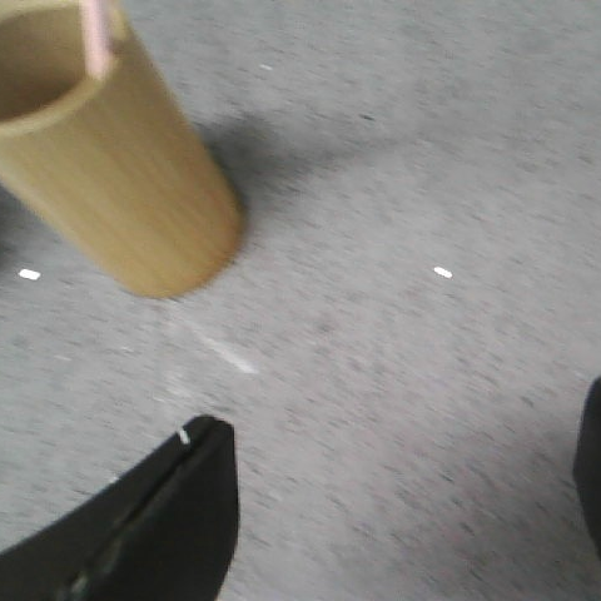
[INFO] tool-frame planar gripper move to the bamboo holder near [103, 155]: left by 11.4 cm, up by 3.4 cm
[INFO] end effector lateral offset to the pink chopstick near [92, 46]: left by 11.1 cm
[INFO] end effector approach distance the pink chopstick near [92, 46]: 14.0 cm
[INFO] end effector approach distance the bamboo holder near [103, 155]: 14.2 cm
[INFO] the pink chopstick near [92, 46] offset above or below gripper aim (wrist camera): up by 7.3 cm
